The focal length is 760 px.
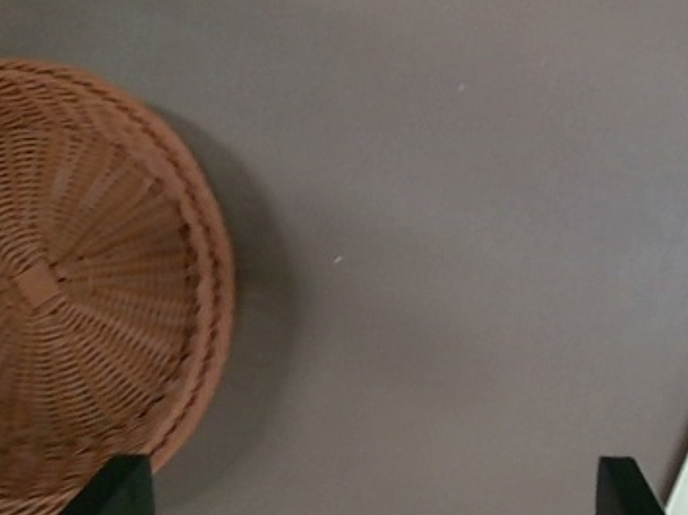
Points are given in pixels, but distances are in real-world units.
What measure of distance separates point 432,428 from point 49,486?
249 mm

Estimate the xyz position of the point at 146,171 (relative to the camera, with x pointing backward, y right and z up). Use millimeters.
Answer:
(-519, -130, 58)

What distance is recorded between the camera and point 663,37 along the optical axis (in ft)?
1.523

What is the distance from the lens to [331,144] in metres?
0.511

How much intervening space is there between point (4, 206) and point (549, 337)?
0.378 meters

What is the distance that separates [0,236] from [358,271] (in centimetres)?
24.5

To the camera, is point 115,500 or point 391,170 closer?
point 115,500

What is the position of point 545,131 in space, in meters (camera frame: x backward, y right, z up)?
(-0.483, 0.133, 0.083)

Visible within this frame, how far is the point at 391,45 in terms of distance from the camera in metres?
0.499

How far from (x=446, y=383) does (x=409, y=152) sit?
157 mm

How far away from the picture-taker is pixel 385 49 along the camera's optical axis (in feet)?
1.641

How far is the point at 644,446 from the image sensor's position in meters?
0.483

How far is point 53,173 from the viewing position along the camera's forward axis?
53.1 cm

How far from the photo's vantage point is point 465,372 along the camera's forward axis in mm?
503

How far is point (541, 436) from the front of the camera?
0.496 meters

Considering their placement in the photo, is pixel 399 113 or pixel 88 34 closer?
pixel 399 113

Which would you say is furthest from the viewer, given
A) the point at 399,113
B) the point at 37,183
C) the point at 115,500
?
the point at 37,183
